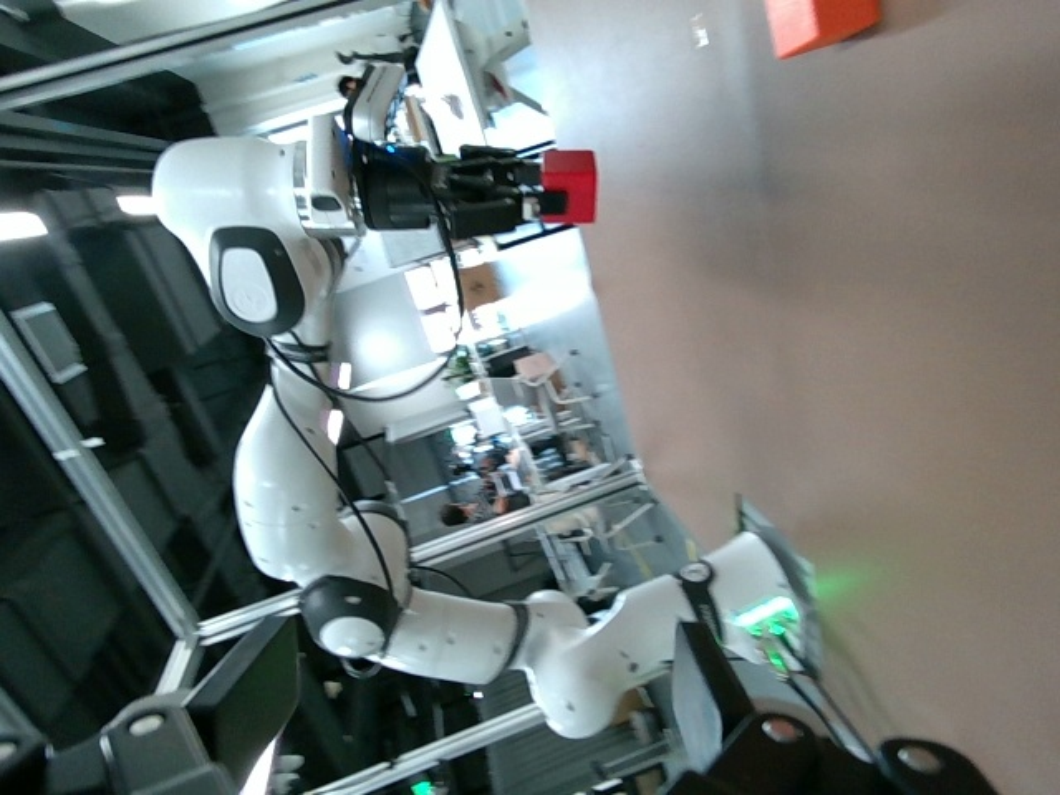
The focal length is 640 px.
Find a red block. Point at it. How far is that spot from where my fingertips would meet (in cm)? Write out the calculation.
Where the fingertips would meet: pixel (492, 633), depth ~ 16.4 cm
Red block: pixel (804, 25), depth ~ 44.0 cm
Ahead = object depth - fingertip depth = 44.0 - 16.4 = 27.6 cm
Right of the fingertips ~ 19.8 cm
Down from the fingertips ~ -32.0 cm
Straight-line distance = sqrt(ahead**2 + right**2 + down**2) = sqrt(27.6**2 + 19.8**2 + (-32.0)**2) = 46.7 cm
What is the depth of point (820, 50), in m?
0.50
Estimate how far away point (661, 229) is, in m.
0.94
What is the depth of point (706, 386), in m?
0.97
